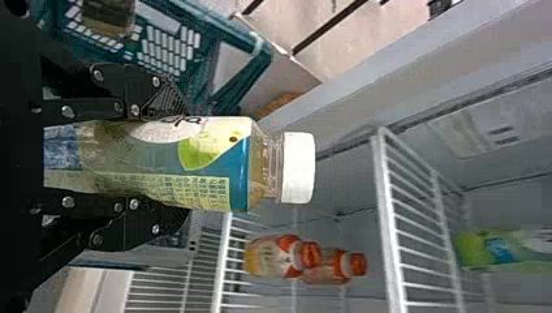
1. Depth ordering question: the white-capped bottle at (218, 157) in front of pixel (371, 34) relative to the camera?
yes
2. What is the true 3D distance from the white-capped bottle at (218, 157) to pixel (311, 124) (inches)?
10
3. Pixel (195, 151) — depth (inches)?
6
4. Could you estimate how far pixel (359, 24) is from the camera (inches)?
78
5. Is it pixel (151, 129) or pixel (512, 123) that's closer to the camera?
pixel (151, 129)
